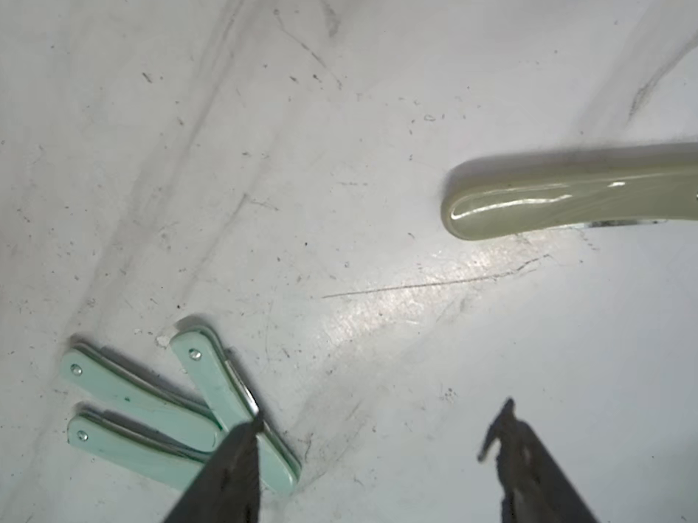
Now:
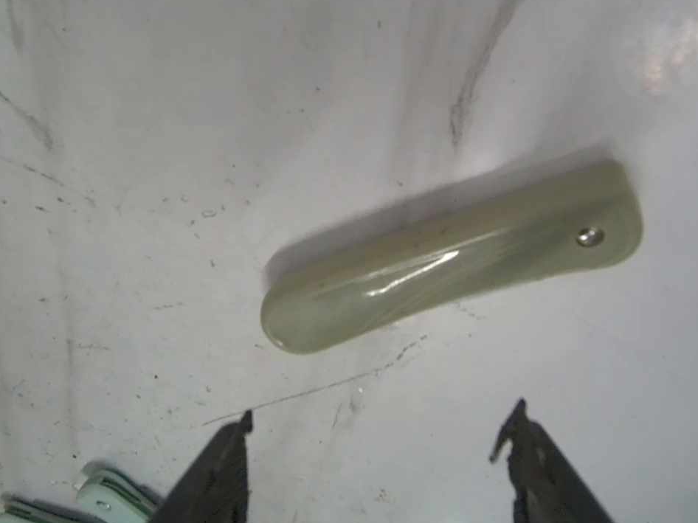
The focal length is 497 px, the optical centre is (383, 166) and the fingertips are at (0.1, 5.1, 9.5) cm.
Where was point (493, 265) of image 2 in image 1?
[637, 199]
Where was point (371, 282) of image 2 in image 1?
[546, 191]
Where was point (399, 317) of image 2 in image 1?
[552, 225]
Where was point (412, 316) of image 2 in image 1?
[559, 227]
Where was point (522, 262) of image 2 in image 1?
[655, 202]
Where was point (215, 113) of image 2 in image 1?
[474, 48]
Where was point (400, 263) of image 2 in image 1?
[572, 181]
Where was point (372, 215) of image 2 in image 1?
[551, 150]
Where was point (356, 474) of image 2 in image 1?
[435, 370]
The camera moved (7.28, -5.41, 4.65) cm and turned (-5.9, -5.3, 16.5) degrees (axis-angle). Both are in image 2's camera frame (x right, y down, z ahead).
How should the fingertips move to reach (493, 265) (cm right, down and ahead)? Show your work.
Match in image 1: (637, 199)
Lens distortion: small
Corrected for the turn = (637, 199) rotated by (5.9, 5.3, -16.5) degrees = (691, 64)
Parallax in y = 64 − 265 = -201 px
Pixels from centre = 64 − 166 = -102 px
Depth = (focal length × move down − pixels from centre × move ahead) ÷ parallax = (497 × (-5.41) − (-102) × 4.65) ÷ (-201) = (-2688.77 − (-474.3)) ÷ (-201) = -2214.47 ÷ (-201) = 11.0 cm
Right of the camera = (x − centre x) × depth ÷ focal length = (493 − 383) × 11.0 ÷ 497 = 2.4 cm
Down from the camera = (y − centre y) × depth ÷ focal length = (265 − 166) × 11.0 ÷ 497 = 2.2 cm
From the fingertips = (right, down, depth) − fingertips = (2.4, 2.2, 11.0) − (0.1, 5.1, 9.5) = (2.3, -2.9, 1.5) cm
Between the fingers? no
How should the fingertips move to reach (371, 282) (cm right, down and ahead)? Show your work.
Match in image 1: (546, 191)
Lens distortion: small
Corrected for the turn = (546, 191) rotated by (5.9, 5.3, -16.5) degrees = (592, 84)
Parallax in x = 592 − 371 = 221 px
Pixels from centre = 592 − 383 = 209 px
Depth = (focal length × move right − pixels from centre × move ahead) ÷ parallax = (497 × 7.28 − 209 × 4.65) ÷ 221 = (3618.16 − 971.85) ÷ 221 = 2646.31 ÷ 221 = 12.0 cm
Right of the camera ≈ -0.3 cm
Down from the camera ≈ 2.6 cm
From the fingertips = (right, down, depth) − fingertips = (-0.3, 2.6, 12.0) − (0.1, 5.1, 9.5) = (-0.4, -2.5, 2.5) cm
Between the fingers? no
